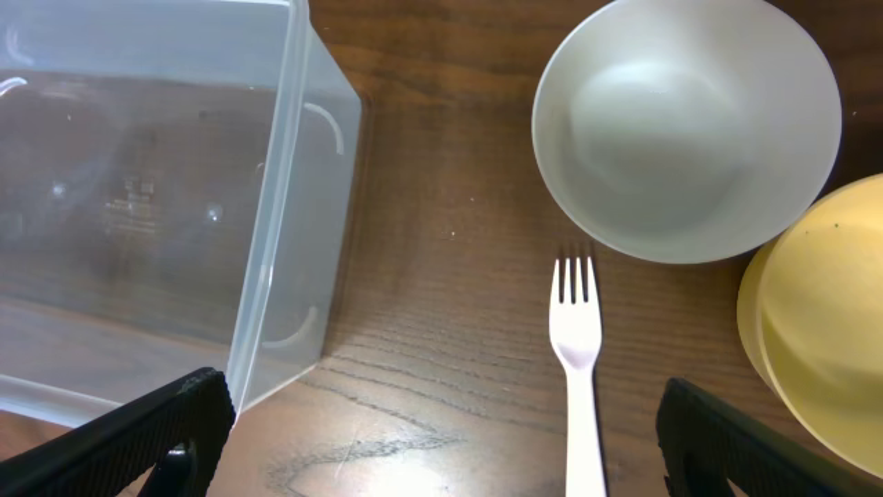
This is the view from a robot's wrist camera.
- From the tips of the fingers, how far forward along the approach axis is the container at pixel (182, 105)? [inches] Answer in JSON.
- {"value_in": 8.7}
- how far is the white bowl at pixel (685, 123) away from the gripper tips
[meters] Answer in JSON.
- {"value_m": 0.209}
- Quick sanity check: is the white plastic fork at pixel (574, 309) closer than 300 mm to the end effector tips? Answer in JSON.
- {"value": true}
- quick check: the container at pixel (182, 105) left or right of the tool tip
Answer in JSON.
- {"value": "left"}
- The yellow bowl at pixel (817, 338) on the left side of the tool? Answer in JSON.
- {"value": false}
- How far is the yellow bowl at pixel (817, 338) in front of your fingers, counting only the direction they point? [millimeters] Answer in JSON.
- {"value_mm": 103}
